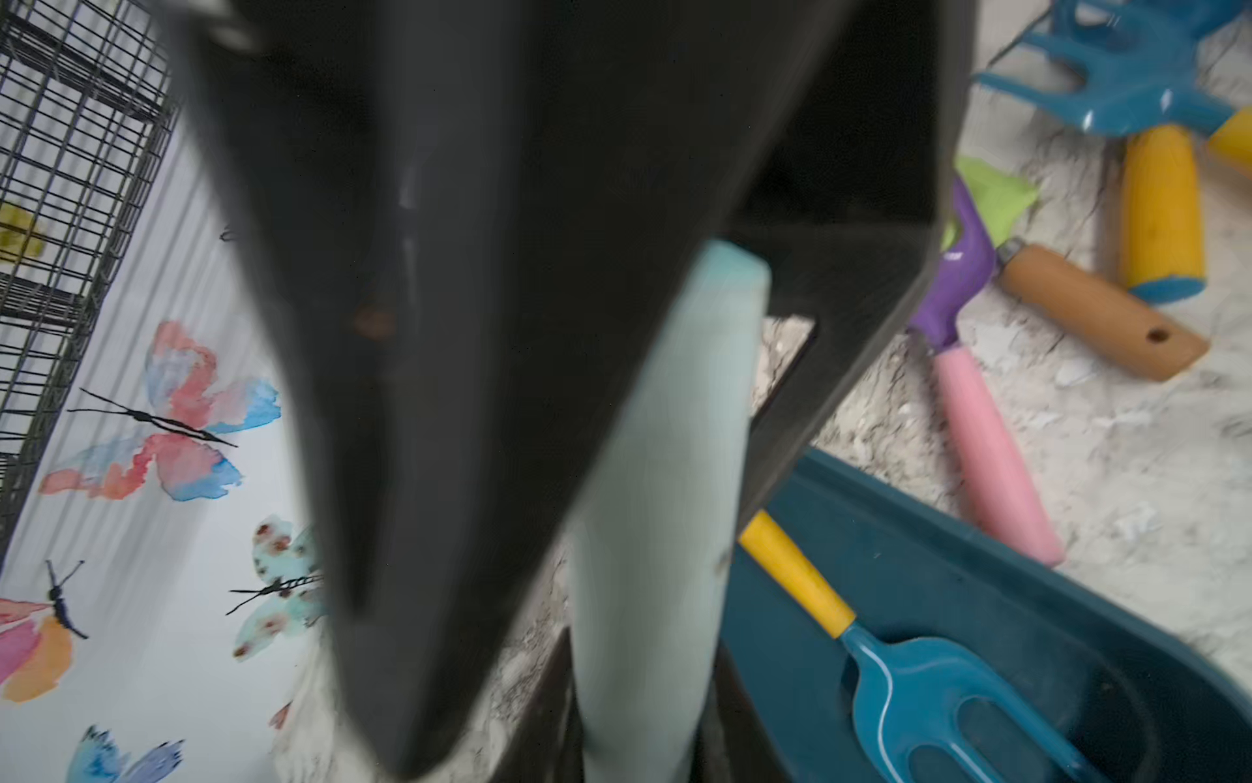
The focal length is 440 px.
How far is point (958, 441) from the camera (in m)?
0.222
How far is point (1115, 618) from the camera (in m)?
0.175
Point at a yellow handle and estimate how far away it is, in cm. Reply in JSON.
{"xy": [771, 547], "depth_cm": 25.3}
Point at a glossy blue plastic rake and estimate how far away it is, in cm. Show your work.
Pixel: (919, 675)
Opposite edges: (856, 734), (941, 639)
Size in pixels = sqrt((941 - 856)^2 + (734 - 639)^2) = 127 px
Physical size ≈ 6.2 cm
Distance = focal length * physical size / size in pixels = 440 * 6.2 / 127 = 21.5 cm
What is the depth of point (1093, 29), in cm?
23.7
